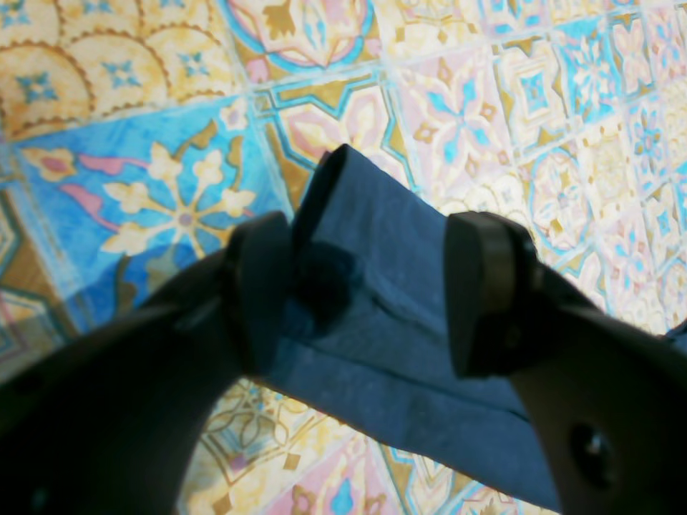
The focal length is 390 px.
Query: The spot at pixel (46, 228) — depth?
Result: The depth is 5.9 in.
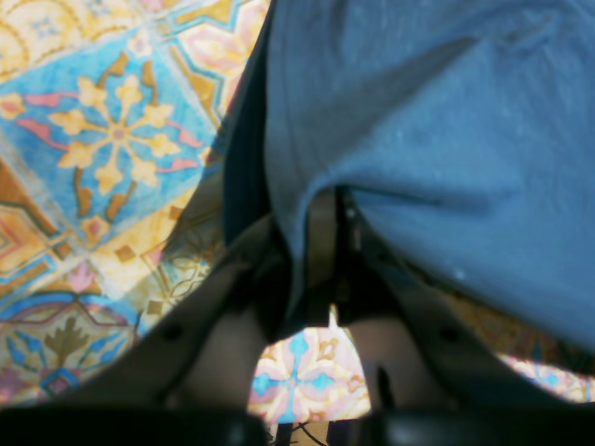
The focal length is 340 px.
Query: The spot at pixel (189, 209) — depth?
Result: The depth is 7.8 in.
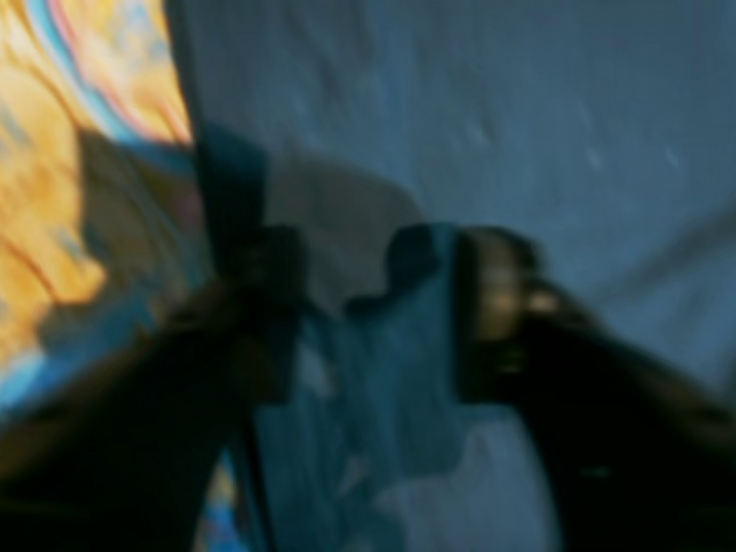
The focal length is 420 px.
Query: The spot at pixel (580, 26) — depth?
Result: The depth is 4.1 in.
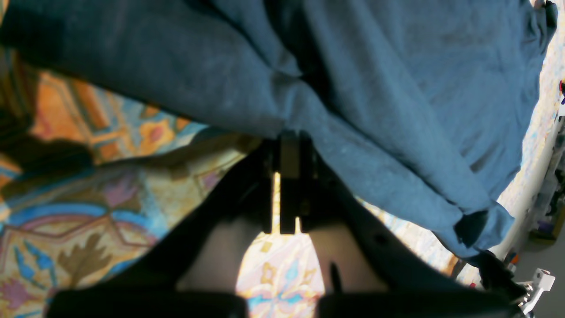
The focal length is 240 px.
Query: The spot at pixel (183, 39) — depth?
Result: The depth is 3.3 in.
